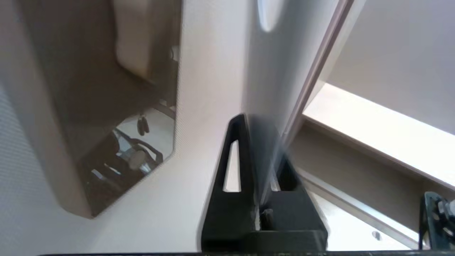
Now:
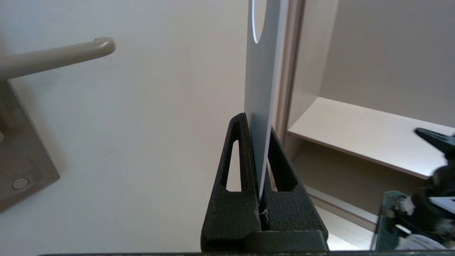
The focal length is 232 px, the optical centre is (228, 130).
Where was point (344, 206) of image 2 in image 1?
[340, 194]
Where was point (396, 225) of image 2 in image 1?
[443, 228]
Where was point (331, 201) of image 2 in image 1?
[327, 189]
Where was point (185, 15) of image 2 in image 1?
out of view
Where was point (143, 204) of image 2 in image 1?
[199, 195]
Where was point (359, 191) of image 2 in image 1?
[353, 180]
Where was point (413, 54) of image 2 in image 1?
[431, 54]
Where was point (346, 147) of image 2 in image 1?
[355, 138]
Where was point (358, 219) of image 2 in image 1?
[351, 207]
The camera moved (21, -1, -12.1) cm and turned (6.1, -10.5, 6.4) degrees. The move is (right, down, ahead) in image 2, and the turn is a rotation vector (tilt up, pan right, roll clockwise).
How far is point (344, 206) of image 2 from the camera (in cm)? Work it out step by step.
Match in image 1: (340, 194)
Lens distortion: small
Corrected for the turn = (340, 194) rotated by (-6.1, 10.5, -6.4) degrees = (413, 213)
Parallax in x = 413 - 344 = 69 px
Pixels from centre = 413 - 228 = 185 px
Depth = (focal length × move right - pixels from centre × move ahead) / parallax = (232 × 21 - 185 × (-12.1)) / 69 = (4872 - (-2238.5)) / 69 = 7110.5 / 69 = 103.1 cm
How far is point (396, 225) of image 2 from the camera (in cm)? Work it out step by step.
Match in image 1: (443, 228)
Lens distortion: small
Corrected for the turn = (443, 228) rotated by (-6.1, 10.5, -6.4) degrees = (572, 251)
Parallax in x = 572 - 396 = 176 px
Pixels from centre = 572 - 228 = 344 px
Depth = (focal length × move right - pixels from centre × move ahead) / parallax = (232 × 21 - 344 × (-12.1)) / 176 = (4872 - (-4162.4)) / 176 = 9034.4 / 176 = 51.3 cm
